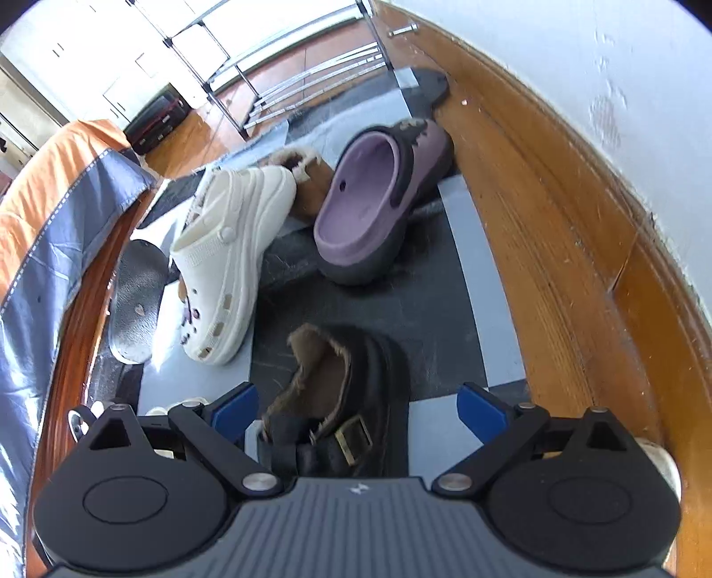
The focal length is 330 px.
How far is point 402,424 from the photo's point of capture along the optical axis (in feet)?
0.93

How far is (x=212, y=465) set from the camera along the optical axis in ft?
0.20

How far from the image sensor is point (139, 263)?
0.54 metres

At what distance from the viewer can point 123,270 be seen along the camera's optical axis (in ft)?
1.62

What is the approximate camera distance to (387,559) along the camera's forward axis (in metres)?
0.04

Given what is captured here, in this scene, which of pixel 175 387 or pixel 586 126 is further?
pixel 175 387

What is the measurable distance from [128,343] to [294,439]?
1.379 ft

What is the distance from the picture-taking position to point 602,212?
224 mm

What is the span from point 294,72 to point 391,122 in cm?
71.4

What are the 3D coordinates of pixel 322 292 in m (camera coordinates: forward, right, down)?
(0.401, -0.043, -0.016)

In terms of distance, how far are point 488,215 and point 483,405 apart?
0.31 m

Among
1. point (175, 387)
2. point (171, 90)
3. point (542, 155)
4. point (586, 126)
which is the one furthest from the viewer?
point (171, 90)

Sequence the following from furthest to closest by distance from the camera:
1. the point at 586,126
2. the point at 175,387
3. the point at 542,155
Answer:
the point at 175,387
the point at 542,155
the point at 586,126

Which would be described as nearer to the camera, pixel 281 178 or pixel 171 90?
pixel 281 178

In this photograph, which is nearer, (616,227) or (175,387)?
(616,227)

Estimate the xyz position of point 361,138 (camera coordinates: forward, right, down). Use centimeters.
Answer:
(35.5, 0.4, -19.6)

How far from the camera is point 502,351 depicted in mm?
281

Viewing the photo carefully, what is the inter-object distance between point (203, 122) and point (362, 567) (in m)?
1.46

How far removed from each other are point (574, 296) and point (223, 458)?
318mm

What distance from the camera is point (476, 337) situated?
0.30 meters

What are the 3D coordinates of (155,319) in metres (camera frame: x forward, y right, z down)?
(0.534, -0.374, 0.026)

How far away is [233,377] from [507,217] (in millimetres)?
385

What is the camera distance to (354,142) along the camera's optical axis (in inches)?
14.27
